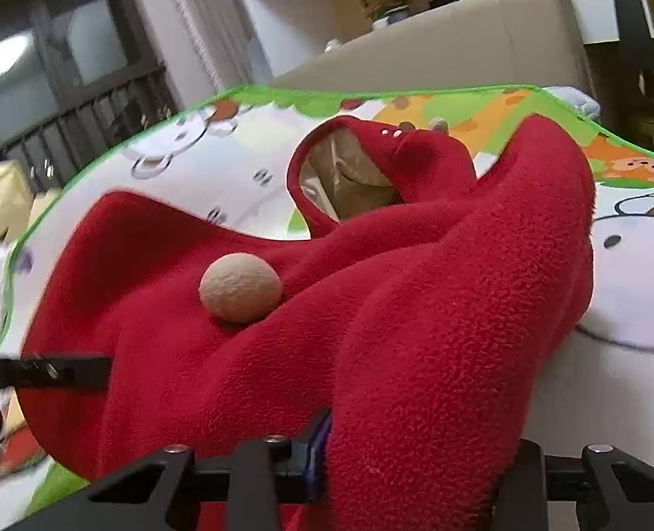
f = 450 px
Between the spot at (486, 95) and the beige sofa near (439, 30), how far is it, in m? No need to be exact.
0.8 m

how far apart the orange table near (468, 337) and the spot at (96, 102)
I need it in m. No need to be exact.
Not in view

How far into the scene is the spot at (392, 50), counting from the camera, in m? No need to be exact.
1.5 m

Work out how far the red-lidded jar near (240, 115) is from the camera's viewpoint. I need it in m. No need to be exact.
Not visible

